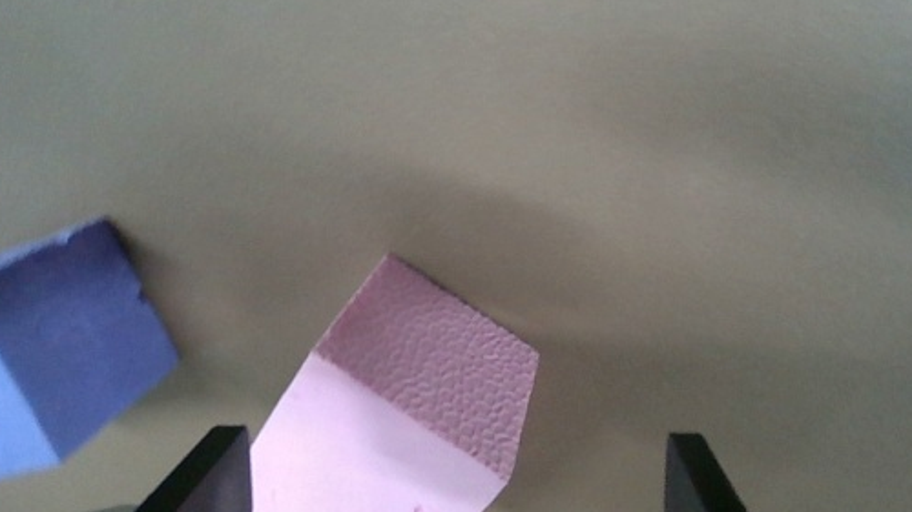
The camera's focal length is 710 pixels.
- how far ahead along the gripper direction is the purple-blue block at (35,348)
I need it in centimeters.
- 4.7 centimeters
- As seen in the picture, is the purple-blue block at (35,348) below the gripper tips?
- no
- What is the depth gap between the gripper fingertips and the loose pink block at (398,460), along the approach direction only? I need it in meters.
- 0.017 meters
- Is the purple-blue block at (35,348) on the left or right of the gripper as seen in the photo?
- left
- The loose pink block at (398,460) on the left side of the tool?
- yes
